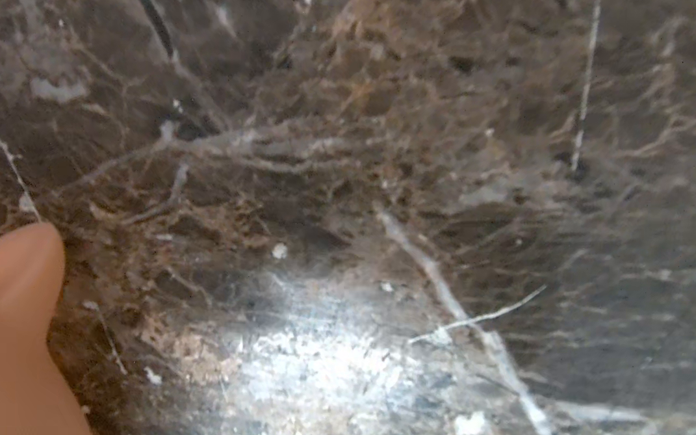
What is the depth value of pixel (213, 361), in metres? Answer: ~0.122m.
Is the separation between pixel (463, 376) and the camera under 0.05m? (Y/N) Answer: N.
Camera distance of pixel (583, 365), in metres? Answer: ~0.113m.
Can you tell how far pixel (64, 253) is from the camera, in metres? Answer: ~0.116m.
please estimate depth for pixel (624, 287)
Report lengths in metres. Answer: ~0.108m.
